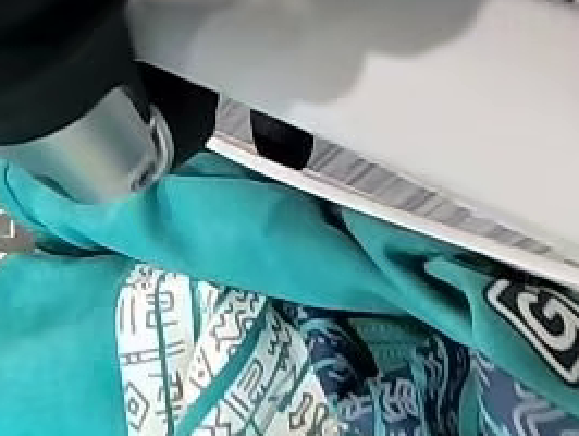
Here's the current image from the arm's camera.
Question: From where this photo was taken, how far away is the point at column 543, row 14 (cm)? Number only.
Answer: 8.6

Question: From where this photo was taken, how far away is the point at column 201, row 20 (cm)? Number only.
Answer: 10.6

Question: From where this photo was taken, how far away is the point at column 62, row 164 (cm)? Number only.
Answer: 10.7

Question: From where this photo was taken, how far away is the point at column 475, row 62 (cm)? Number only.
Answer: 8.7

Question: From where this photo was taken, how far away is the point at column 255, row 51 (cm)? Number only.
Answer: 10.0

Question: From where this photo was taken, how far away is the point at column 212, row 22 (cm)? Number only.
Answer: 10.5

Question: For this image, determine the depth of the point at column 16, row 9. Give it in cm. Number only.
Answer: 6.9

